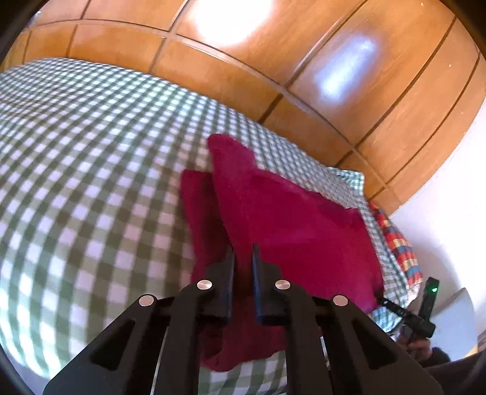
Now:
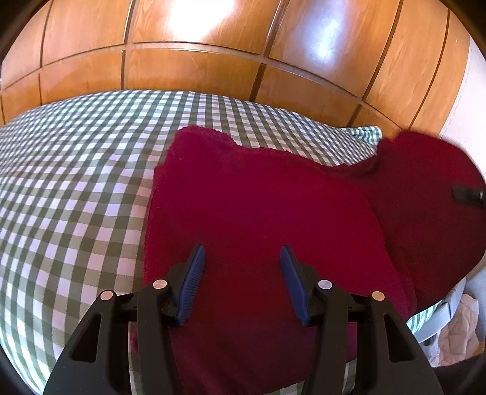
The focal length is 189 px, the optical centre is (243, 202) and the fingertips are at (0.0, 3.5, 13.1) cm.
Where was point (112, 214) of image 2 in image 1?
[147, 195]
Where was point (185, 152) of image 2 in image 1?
[220, 159]
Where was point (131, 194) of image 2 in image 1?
[164, 183]
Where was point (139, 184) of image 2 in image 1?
[170, 175]
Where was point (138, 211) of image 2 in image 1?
[171, 198]
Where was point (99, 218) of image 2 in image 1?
[134, 195]
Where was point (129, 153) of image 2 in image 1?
[160, 143]
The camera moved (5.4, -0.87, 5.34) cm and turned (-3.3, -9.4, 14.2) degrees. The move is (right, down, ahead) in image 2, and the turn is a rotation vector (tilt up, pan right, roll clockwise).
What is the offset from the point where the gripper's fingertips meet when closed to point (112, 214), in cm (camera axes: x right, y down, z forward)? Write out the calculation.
Match in image 1: (147, 195)
Lens distortion: too large to triangulate
Estimated depth ≈ 15.2 cm
Right of the camera ≈ -12.9 cm
Down from the camera ≈ 1.1 cm
From the fingertips = (right, down, depth) - fingertips = (-12.9, 1.1, 15.2) - (0.0, 3.5, 13.1) = (-12.9, -2.4, 2.1) cm
Between the fingers? no
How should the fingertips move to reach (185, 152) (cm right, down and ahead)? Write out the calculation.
Match in image 1: (220, 159)
Lens distortion: small
With the camera's turn undone = (220, 159) rotated by (3.3, 9.4, -14.2) degrees = (239, 151)
Shift in x = 239 - 185 = 54 px
Pixels from centre = 239 - 243 = -4 px
Depth = (focal length × move right - pixels from centre × move ahead) / shift = (189 × 5.4 - (-4) × 5.34) / 54 = (1020.6 - (-21.36)) / 54 = 1041.96 / 54 = 19.3 cm
Right of the camera ≈ -6.4 cm
Down from the camera ≈ -5.4 cm
From the fingertips = (right, down, depth) - fingertips = (-6.4, -5.4, 19.3) - (0.0, 3.5, 13.1) = (-6.4, -8.9, 6.2) cm
Between the fingers? no
